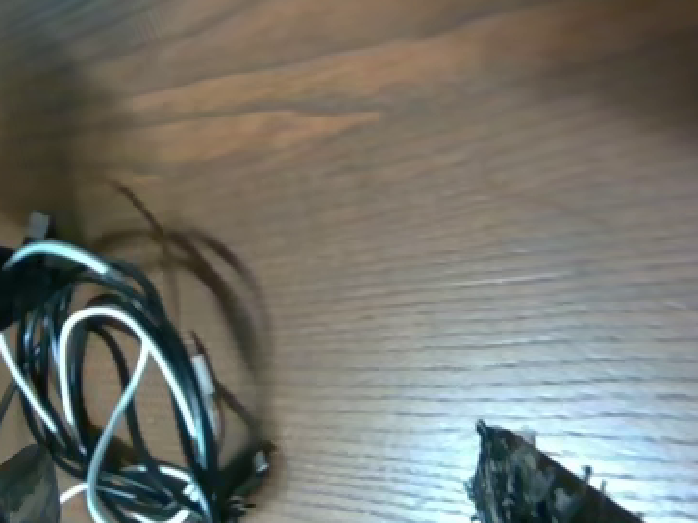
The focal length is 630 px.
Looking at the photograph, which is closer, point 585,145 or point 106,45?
point 585,145

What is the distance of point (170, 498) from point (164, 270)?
99 millimetres

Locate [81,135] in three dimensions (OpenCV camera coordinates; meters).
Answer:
(-0.123, -0.058, 0.274)

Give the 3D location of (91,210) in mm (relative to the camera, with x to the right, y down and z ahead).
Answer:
(-119, -24, 275)

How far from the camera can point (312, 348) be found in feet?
0.74

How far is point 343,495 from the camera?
0.23 meters

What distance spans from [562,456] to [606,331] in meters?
0.04

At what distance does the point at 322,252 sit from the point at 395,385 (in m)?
0.05

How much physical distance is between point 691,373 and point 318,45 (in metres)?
0.15

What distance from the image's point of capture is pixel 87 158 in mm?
273

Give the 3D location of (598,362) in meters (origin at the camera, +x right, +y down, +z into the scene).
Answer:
(0.068, 0.028, 0.185)

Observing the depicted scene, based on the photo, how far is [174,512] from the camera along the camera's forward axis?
26.0 cm

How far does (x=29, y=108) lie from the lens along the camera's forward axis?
28.9cm

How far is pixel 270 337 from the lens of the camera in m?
0.23

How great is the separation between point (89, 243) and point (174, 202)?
2.27 inches

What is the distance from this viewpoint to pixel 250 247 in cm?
23.5

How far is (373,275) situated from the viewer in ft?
0.70

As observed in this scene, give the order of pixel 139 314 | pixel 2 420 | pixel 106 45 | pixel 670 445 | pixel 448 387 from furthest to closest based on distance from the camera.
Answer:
pixel 2 420, pixel 106 45, pixel 139 314, pixel 448 387, pixel 670 445

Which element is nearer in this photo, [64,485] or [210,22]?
[210,22]

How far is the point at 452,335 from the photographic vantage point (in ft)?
0.67

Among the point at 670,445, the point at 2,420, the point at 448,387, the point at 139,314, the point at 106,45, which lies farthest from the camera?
the point at 2,420

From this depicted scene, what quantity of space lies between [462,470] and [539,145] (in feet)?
0.34

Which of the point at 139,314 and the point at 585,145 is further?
the point at 139,314
